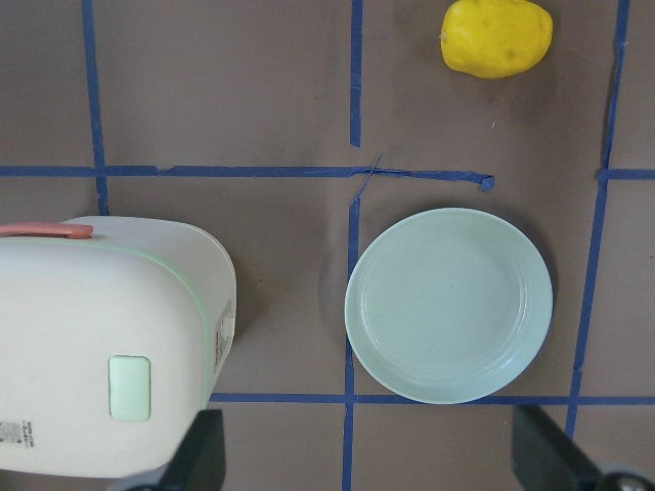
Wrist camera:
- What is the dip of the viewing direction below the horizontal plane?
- Approximately 77°.
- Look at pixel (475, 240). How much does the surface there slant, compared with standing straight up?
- Approximately 72°.
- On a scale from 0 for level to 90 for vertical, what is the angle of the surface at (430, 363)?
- Approximately 7°.
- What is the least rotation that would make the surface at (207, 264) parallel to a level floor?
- Approximately 87°.
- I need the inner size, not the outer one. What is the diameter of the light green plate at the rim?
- Approximately 7.3 inches.
